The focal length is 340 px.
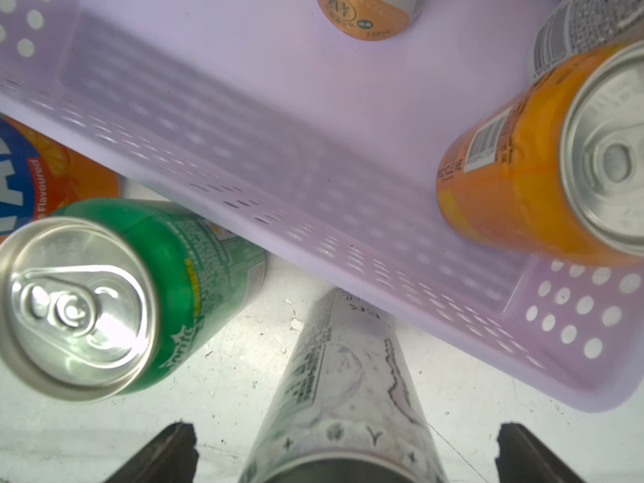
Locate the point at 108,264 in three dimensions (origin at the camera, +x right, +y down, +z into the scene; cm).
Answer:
(-6.5, 0.7, 10.8)

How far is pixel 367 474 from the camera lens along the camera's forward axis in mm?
70

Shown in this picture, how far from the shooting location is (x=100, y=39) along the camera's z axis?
215 millimetres

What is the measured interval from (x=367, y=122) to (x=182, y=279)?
0.456ft

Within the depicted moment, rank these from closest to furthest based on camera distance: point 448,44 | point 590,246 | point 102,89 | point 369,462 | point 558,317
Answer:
point 369,462
point 590,246
point 558,317
point 448,44
point 102,89

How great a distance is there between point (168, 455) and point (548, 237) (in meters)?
0.123

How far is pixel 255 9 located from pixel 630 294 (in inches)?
9.24

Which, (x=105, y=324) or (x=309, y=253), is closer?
(x=105, y=324)

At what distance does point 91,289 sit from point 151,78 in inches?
5.97

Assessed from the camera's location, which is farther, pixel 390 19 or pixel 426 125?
pixel 426 125

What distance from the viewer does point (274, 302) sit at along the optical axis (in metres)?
0.218

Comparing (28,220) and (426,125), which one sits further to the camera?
(426,125)

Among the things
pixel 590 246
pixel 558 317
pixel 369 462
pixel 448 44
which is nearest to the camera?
pixel 369 462

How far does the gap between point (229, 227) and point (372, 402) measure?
0.268 ft

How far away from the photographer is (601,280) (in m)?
0.144

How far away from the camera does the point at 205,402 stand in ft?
0.744

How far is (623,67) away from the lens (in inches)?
3.31

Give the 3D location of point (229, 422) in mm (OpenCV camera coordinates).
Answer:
(-61, 113, 226)

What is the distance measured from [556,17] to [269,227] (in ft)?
0.564

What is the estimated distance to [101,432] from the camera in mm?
236

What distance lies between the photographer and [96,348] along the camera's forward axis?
0.362 feet

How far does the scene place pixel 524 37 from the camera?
0.191 metres

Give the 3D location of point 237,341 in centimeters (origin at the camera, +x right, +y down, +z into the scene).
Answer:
(-5.5, 6.1, 22.3)
